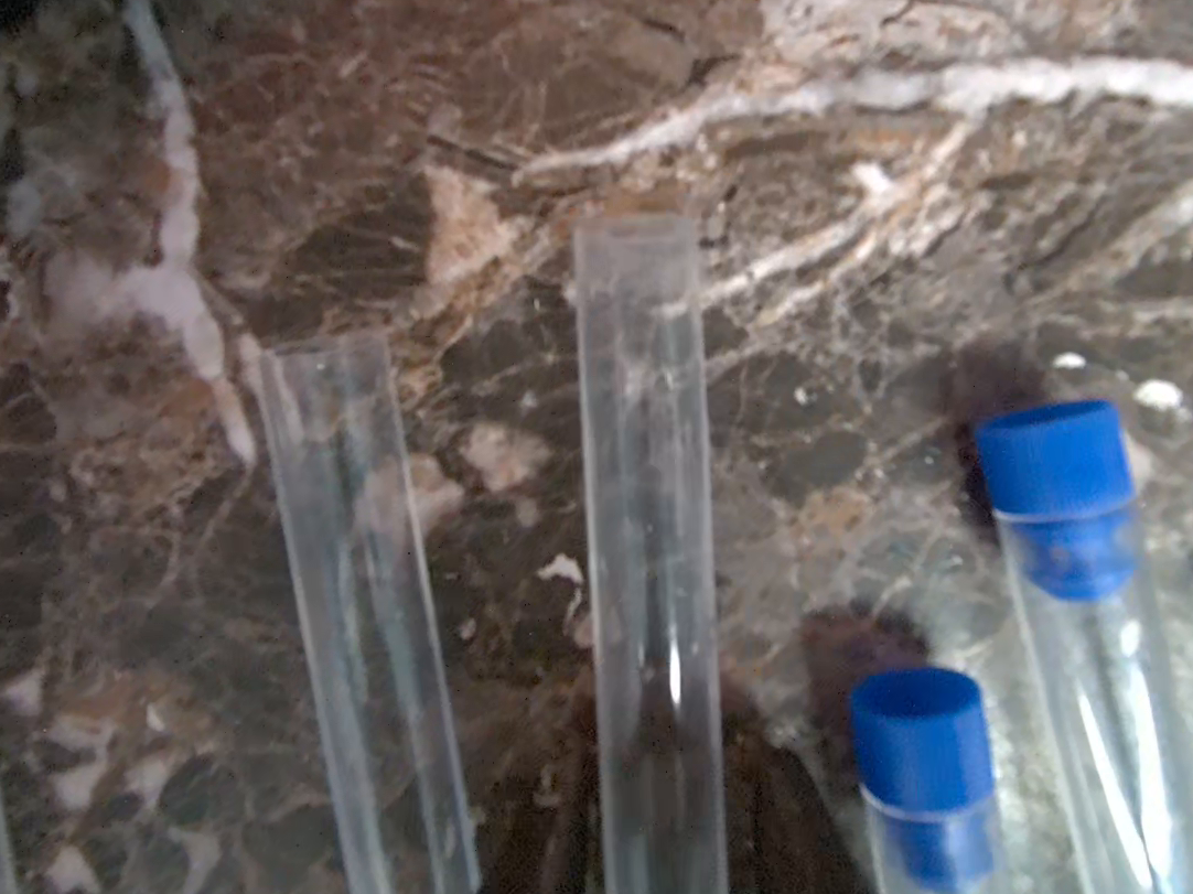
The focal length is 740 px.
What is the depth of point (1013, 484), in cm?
8.8
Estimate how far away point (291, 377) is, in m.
0.099
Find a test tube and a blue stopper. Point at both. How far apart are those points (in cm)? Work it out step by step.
Test tube: pixel (634, 254), depth: about 9.8 cm
Blue stopper: pixel (921, 735), depth: about 8.5 cm
Offset in the image plane: about 6.3 cm
Depth offset = 9.8 - 8.5 = 1.3 cm
Distance = sqrt(offset in the image plane^2 + depth offset^2) = sqrt(6.3^2 + 1.3^2) = 6.4 cm
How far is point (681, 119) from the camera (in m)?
0.098
